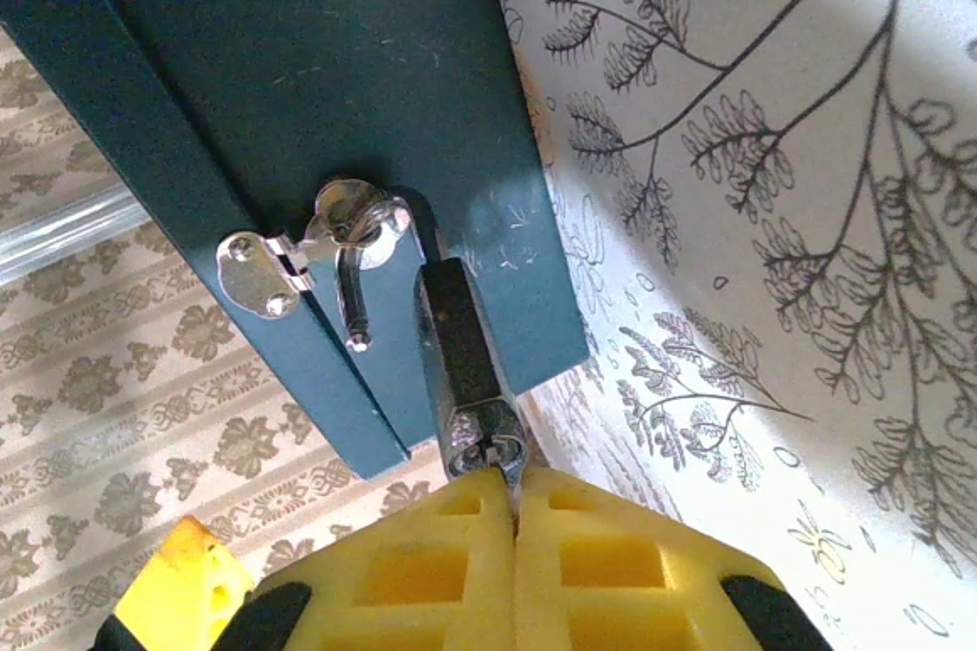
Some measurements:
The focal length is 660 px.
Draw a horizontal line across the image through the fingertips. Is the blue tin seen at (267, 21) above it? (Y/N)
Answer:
Y
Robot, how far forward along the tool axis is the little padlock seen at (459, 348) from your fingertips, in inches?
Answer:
0.8 in
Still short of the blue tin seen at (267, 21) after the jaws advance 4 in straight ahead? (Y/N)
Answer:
N
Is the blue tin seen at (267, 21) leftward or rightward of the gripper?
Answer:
Left
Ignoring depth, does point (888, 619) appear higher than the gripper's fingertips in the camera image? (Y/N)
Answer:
N
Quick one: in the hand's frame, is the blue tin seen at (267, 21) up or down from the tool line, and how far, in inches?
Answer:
Up: 2.4 in
